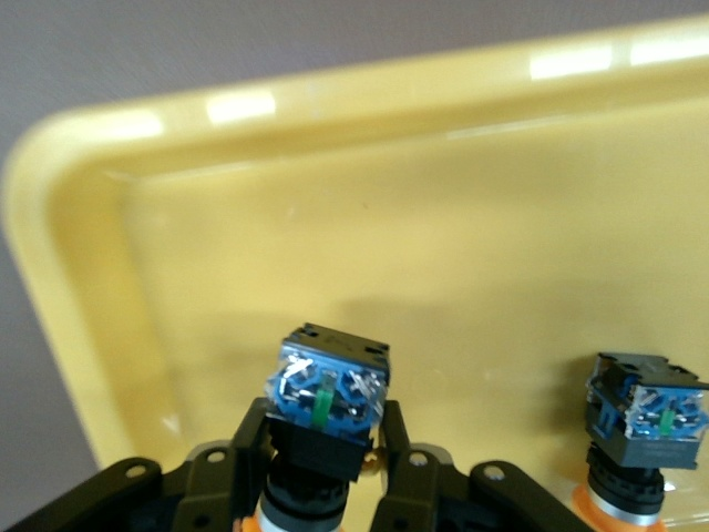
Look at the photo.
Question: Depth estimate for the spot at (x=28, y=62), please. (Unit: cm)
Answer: roughly 15.2 cm

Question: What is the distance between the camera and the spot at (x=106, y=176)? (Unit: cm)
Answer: roughly 15.0 cm

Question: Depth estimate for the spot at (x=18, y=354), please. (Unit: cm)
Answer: roughly 18.4 cm

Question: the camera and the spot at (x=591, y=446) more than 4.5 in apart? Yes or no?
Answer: yes

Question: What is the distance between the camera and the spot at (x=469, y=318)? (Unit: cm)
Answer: roughly 18.7 cm

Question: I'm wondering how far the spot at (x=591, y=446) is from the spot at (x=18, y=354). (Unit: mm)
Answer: roughly 263 mm

